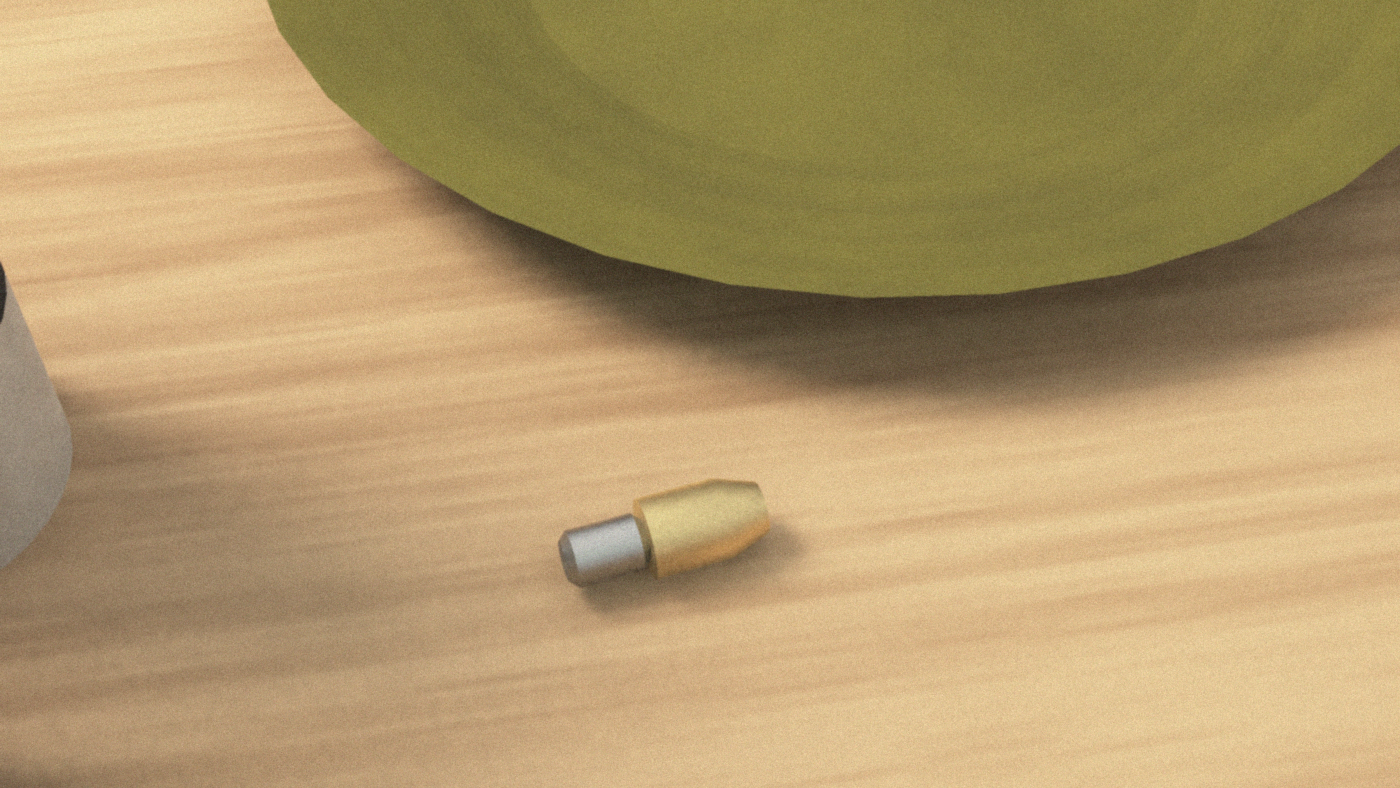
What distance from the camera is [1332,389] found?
1.101 feet

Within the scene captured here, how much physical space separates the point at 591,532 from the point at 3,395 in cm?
9.7

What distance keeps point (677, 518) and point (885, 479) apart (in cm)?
4.2

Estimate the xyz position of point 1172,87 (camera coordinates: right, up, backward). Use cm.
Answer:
(9.7, 6.3, -38.1)

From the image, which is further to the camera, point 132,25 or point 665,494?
point 132,25

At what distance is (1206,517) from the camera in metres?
0.317

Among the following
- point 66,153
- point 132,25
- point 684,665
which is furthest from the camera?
point 132,25

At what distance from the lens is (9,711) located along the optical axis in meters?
0.295

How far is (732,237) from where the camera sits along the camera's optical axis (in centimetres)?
33.6

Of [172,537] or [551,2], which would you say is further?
[551,2]

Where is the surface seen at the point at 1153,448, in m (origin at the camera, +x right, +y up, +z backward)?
(0.080, -0.010, -0.327)

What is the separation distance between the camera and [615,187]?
0.350 metres

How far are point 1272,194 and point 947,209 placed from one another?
0.193 ft

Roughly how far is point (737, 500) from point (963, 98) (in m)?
0.121

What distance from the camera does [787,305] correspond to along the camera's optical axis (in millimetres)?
351

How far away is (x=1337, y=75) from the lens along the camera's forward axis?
1.203 feet

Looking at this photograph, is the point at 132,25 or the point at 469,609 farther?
the point at 132,25

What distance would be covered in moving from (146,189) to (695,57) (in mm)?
116

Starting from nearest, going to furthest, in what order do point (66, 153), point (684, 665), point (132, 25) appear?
point (684, 665), point (66, 153), point (132, 25)

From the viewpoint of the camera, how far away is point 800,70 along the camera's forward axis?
389 mm

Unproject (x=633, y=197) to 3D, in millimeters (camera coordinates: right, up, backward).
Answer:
(-12, 37, -348)

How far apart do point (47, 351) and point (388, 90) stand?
81mm

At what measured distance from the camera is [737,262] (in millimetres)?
326
